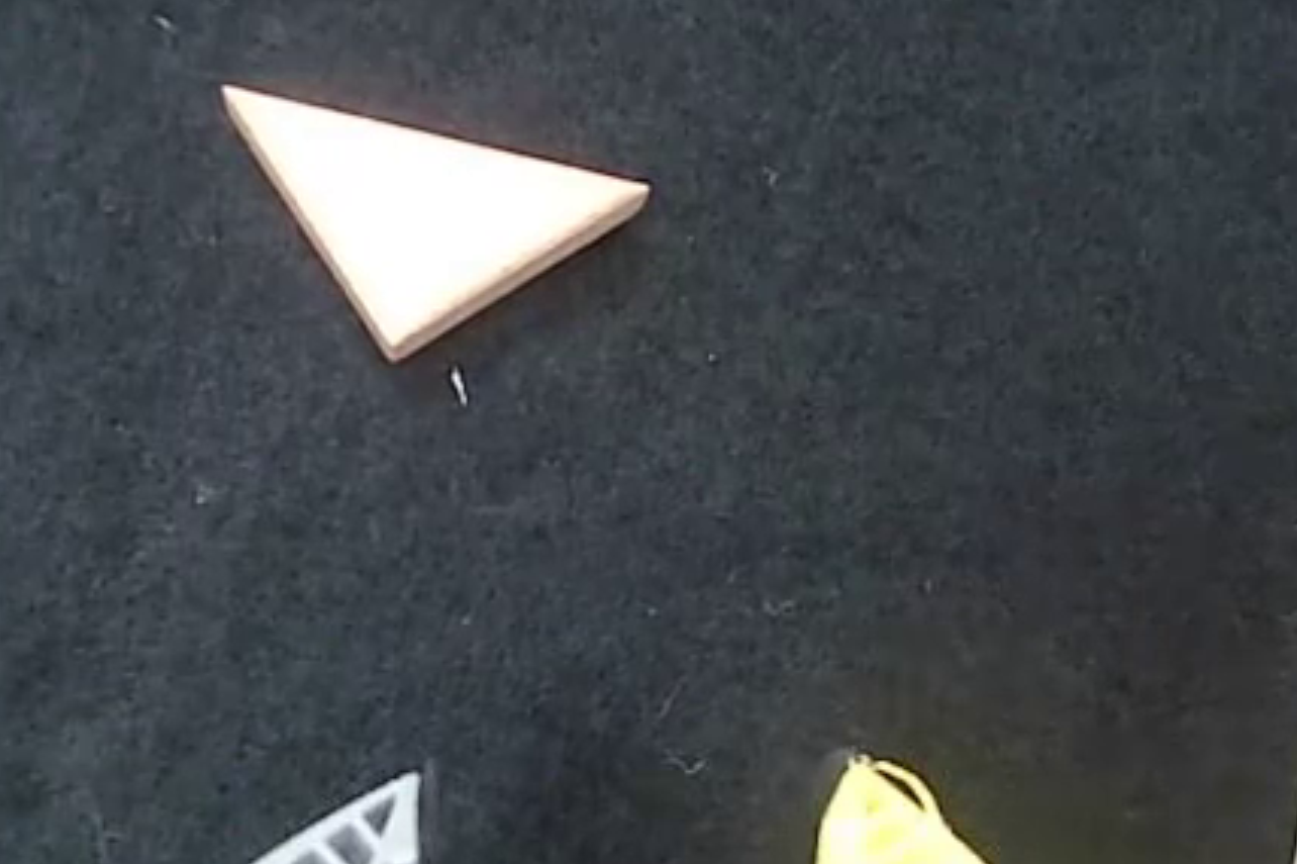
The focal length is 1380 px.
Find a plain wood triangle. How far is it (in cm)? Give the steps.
Position in the image: (434, 201)
Endpoints: (385, 355), (437, 133)
Size in pixels = sqrt((437 - 385)^2 + (355 - 133)^2) = 228 px
Actual size: about 2.6 cm
Distance = focal length * actual size / size in pixels = 1380 * 2.6 / 228 = 15.7 cm
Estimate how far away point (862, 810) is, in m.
0.13
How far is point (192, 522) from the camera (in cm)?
15.9
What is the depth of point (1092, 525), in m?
0.17
